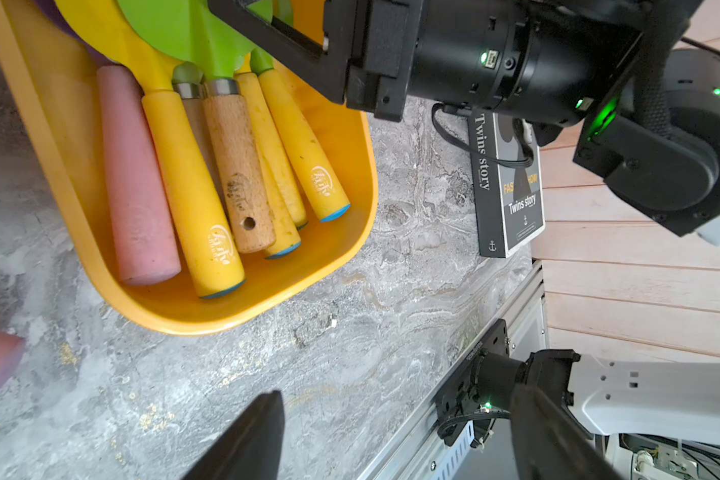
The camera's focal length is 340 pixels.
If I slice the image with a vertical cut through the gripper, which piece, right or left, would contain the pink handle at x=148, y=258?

left

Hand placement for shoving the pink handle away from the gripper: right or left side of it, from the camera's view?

right

